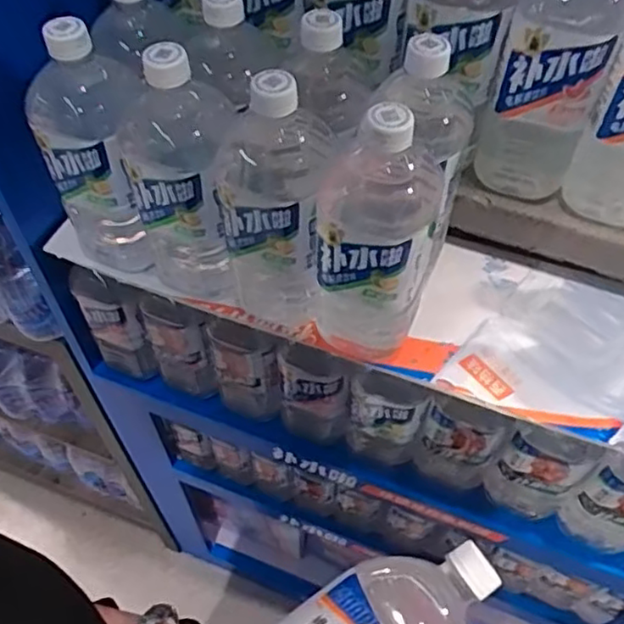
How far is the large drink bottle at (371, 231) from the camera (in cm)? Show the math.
Opposite edges: (400, 103), (345, 354)
Physical size ≈ 19.4 cm
Apparent size = √((400 - 345)² + (354 - 103)²) = 257 px
Focal length ≈ 640 px
Distance = focal length × physical size / apparent size = 640 × 19.4 / 257 = 48.3 cm
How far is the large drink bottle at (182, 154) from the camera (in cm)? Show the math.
Opposite edges: (177, 44), (172, 288)
Physical size ≈ 19.6 cm
Apparent size = √((177 - 172)² + (288 - 44)²) = 244 px
Distance = focal length × physical size / apparent size = 640 × 19.6 / 244 = 51.4 cm
